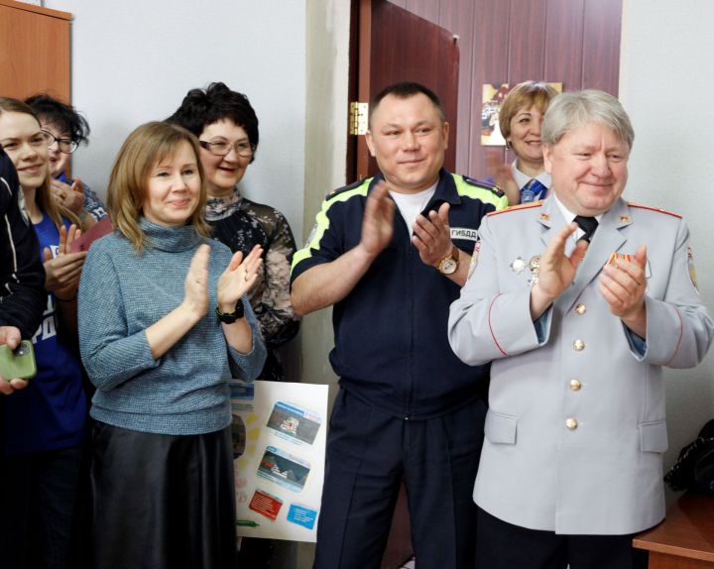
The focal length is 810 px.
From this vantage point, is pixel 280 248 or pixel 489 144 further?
pixel 489 144

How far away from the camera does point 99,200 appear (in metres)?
2.81

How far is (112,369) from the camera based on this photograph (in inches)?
73.4

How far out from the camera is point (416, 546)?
1951mm

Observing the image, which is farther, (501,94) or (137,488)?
(501,94)

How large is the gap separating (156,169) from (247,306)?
0.43 metres

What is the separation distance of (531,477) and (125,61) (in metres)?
2.28

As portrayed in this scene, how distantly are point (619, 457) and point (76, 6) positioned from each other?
2627 millimetres

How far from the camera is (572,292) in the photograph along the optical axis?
1.65 m

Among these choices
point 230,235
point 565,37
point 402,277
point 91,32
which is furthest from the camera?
point 565,37

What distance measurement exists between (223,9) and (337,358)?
1.54 metres

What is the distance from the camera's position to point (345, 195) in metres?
2.14

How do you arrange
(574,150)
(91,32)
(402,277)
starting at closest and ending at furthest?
1. (574,150)
2. (402,277)
3. (91,32)

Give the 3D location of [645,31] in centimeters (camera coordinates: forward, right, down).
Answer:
(216, 77, -68)

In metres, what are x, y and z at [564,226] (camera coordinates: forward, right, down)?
(1.70, 0.44, -0.12)

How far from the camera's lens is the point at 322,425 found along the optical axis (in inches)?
87.4

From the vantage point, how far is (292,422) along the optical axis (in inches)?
88.6

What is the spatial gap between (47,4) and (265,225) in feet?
4.78

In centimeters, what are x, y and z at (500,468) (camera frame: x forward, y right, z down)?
(170, 30, 39)

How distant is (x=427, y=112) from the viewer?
203 centimetres

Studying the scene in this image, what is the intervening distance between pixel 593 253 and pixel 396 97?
2.24 feet

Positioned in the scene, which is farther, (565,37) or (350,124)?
(565,37)

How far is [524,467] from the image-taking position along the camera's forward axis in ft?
5.45
